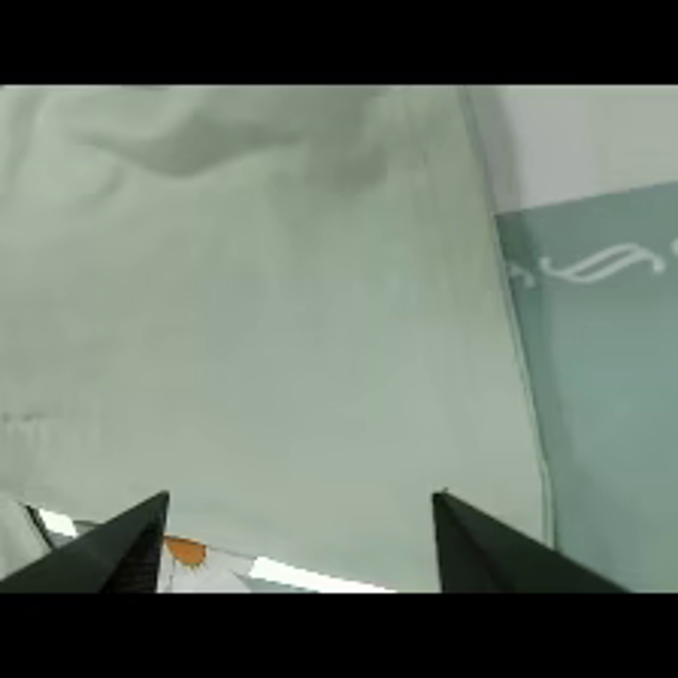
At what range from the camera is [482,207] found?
0.22 meters

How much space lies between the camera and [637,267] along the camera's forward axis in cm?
19.6

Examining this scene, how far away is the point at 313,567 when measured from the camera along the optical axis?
0.33m

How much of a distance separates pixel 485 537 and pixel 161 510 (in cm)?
8.4

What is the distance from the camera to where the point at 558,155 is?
20.1cm

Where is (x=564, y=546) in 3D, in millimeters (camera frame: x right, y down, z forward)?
(93, 59, 240)

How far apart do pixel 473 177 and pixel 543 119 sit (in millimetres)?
26

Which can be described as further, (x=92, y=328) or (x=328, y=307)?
(x=92, y=328)

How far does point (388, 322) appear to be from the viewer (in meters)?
0.26

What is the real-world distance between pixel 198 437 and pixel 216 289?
0.276ft

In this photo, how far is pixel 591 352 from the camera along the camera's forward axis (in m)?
0.21

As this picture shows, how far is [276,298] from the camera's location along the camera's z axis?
287mm

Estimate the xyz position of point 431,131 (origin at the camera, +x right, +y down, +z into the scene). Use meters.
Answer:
(0.044, -0.079, 0.222)

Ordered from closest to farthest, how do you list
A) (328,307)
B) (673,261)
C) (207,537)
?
(673,261) < (328,307) < (207,537)

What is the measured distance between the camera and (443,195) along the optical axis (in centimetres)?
22.6

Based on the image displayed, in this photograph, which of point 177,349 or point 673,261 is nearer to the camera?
point 673,261

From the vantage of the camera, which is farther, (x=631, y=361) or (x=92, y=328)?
(x=92, y=328)

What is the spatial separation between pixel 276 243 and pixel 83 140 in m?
0.13

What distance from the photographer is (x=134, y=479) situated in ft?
1.34

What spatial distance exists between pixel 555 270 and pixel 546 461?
65 millimetres

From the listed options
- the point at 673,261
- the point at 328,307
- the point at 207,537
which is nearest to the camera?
the point at 673,261

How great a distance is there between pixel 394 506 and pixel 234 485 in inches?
3.82

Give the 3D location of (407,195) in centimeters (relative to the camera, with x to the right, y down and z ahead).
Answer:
(3.8, -6.1, 23.5)
